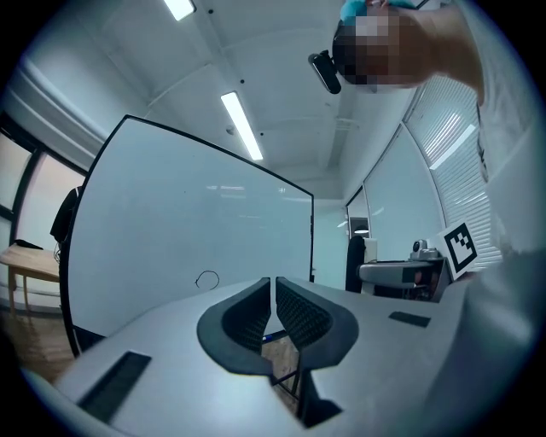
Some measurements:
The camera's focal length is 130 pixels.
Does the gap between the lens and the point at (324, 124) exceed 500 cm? No
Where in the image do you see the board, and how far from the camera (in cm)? (171, 223), 39 cm
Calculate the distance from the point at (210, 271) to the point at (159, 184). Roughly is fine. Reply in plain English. From the point at (210, 271) to the point at (159, 184) it is 38 cm.
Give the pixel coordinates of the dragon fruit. The camera can't see the dragon fruit from here.
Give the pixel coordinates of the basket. The camera can't see the basket from here.
